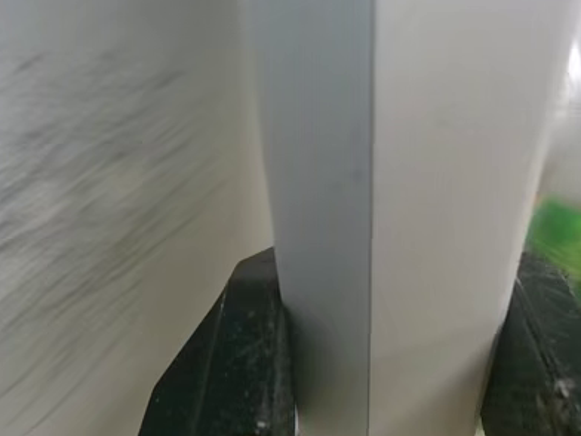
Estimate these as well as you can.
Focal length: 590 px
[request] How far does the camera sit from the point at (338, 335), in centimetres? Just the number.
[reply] 7.1
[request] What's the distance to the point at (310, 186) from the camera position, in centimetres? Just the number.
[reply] 6.1
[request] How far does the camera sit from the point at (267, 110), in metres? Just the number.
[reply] 0.060
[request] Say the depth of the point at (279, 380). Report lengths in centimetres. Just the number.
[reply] 6.6
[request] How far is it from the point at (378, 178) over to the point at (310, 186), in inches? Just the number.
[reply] 0.3
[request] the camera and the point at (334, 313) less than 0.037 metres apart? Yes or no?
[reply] no
